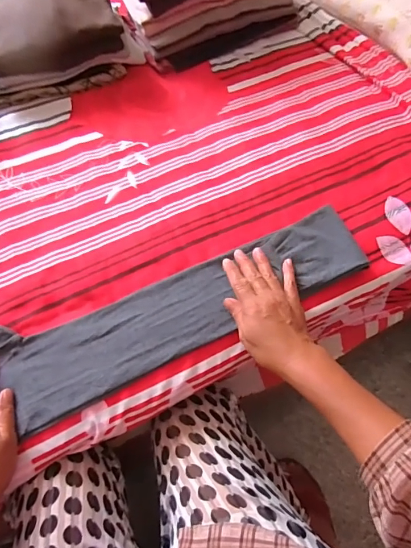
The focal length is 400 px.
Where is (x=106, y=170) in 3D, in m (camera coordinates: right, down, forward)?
(-0.156, -0.161, 0.650)

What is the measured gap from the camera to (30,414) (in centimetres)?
47.4

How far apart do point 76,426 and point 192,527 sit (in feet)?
0.585

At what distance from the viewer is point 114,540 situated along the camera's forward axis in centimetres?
44.8

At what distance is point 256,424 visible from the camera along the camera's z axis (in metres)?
0.871

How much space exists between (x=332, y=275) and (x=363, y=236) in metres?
0.087

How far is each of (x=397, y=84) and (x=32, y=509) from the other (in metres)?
0.825

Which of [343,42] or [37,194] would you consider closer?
[37,194]

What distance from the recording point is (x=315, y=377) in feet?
1.379

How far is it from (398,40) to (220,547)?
2.735 ft

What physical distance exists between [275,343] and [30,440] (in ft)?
1.019

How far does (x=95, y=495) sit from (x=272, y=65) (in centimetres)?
75.9

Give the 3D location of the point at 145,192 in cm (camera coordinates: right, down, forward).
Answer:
(-8.9, -12.1, 61.8)

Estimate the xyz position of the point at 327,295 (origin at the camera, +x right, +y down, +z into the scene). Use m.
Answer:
(0.165, 0.030, 0.540)

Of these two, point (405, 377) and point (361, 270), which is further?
point (405, 377)

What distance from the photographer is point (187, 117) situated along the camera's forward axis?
70.1 cm

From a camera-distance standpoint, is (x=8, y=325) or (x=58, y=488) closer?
(x=58, y=488)

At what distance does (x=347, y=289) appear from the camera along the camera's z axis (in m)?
0.540

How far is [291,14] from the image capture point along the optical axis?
2.608 ft

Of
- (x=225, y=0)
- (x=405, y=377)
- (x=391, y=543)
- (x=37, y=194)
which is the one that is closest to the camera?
(x=391, y=543)

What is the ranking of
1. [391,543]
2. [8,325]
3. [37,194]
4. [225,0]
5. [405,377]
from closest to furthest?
[391,543] < [8,325] < [37,194] < [225,0] < [405,377]

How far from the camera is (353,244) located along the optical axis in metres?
0.543

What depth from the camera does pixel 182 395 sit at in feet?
1.639
